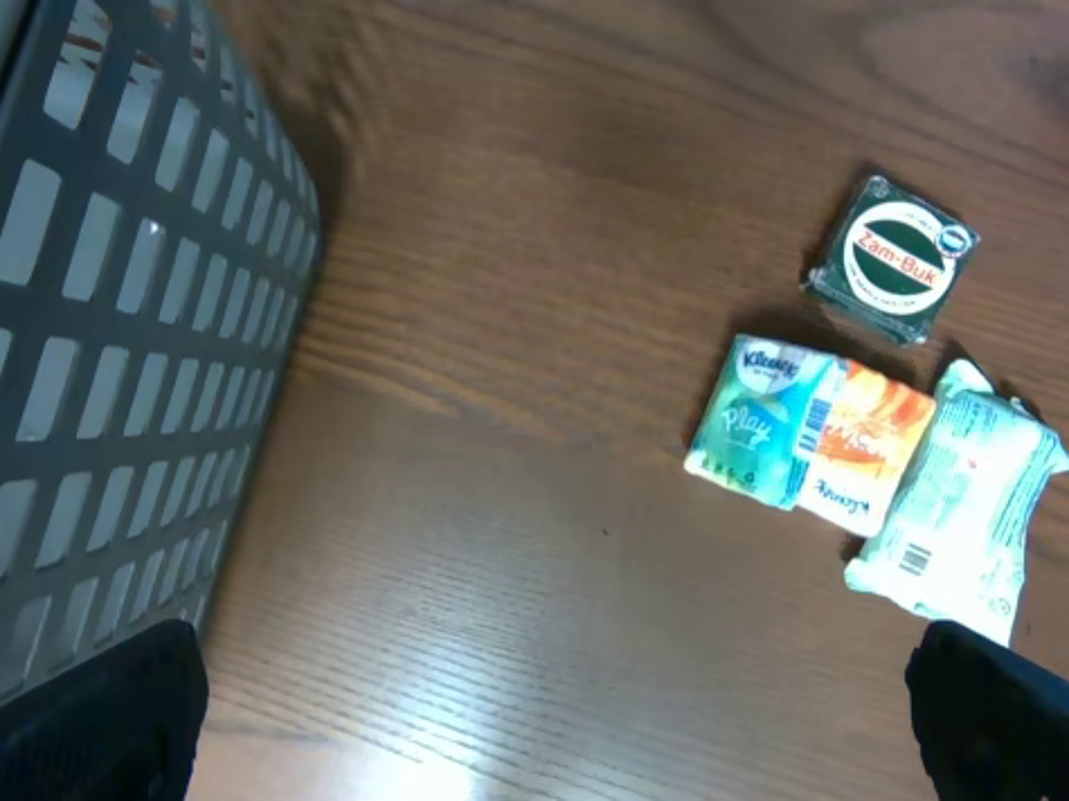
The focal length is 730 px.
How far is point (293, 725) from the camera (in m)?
0.378
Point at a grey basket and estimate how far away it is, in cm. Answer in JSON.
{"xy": [37, 480], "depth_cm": 18.5}
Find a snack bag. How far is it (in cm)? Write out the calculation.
Location: (883, 412)
Edge pixels: (830, 517), (893, 380)
Span in pixels = √((893 - 830)² + (517 - 380)²) = 151 px
Actual span ≈ 7.3 cm
Distance = focal length · actual span / span in pixels = 730 · 7.3 / 151 = 35.3 cm
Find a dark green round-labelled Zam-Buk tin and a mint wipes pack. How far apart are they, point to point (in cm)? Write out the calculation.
Dark green round-labelled Zam-Buk tin: pixel (901, 246), depth ≈ 35.9 cm
Mint wipes pack: pixel (777, 385), depth ≈ 34.2 cm
Difference across the image ≈ 9.6 cm
Depth difference = 35.9 - 34.2 = 1.7 cm
Total distance = √(difference across the image² + depth difference²) = √(9.6² + 1.7²) = 9.7 cm
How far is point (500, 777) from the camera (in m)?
0.375
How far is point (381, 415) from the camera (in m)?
0.384
